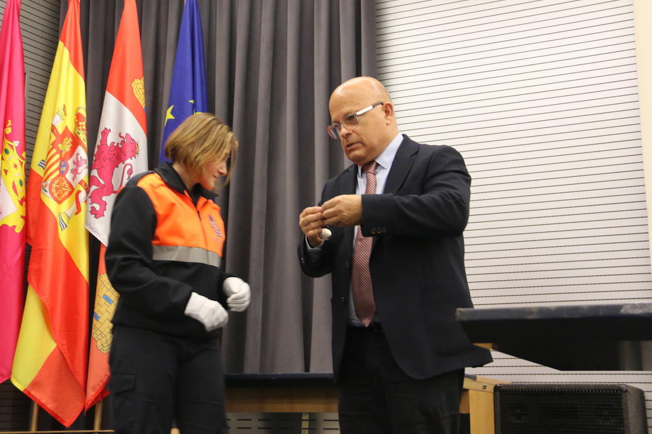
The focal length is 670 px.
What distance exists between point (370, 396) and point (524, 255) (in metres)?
1.84

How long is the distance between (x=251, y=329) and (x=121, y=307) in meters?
1.61

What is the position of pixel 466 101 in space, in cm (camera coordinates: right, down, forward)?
(70, -58, 335)

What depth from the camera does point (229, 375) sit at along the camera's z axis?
8.01 ft

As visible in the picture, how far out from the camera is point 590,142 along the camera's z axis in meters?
3.10

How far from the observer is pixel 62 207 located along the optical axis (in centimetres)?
327

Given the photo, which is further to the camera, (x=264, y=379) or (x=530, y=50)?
(x=530, y=50)

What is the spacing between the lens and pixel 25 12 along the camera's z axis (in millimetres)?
3830

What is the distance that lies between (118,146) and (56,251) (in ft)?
2.01

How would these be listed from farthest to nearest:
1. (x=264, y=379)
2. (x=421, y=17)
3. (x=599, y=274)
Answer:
(x=421, y=17) > (x=599, y=274) > (x=264, y=379)

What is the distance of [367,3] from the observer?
3.44 meters

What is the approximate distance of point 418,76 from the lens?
11.4 feet

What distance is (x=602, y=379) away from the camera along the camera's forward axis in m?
2.91

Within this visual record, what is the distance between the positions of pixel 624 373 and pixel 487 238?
2.73 ft

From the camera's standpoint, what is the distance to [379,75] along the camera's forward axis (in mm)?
3534

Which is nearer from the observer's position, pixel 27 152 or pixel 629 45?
pixel 629 45

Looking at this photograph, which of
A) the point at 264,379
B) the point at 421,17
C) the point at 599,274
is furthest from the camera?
the point at 421,17

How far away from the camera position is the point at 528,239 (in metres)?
3.14

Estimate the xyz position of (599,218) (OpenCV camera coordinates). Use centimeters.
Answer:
(124, 1, 303)

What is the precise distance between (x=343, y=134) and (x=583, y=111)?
1.85 meters

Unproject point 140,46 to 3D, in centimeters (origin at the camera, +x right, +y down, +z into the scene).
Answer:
(-102, -94, 365)

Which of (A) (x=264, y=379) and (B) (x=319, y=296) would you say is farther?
(B) (x=319, y=296)

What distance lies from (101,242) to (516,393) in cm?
209
